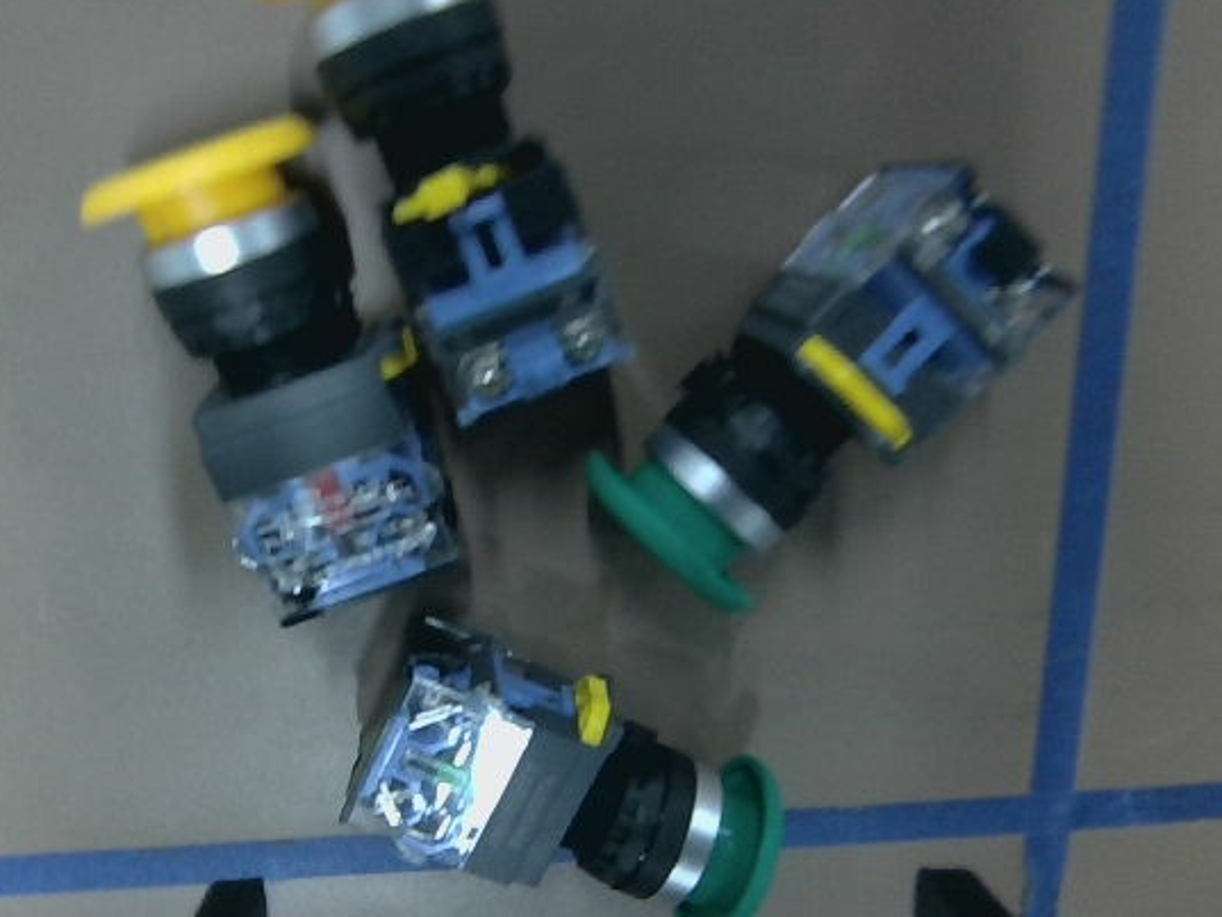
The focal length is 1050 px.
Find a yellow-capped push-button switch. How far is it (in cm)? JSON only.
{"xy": [217, 180], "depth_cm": 16.6}
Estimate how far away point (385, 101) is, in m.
0.171
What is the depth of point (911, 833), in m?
0.225
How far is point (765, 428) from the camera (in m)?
0.186
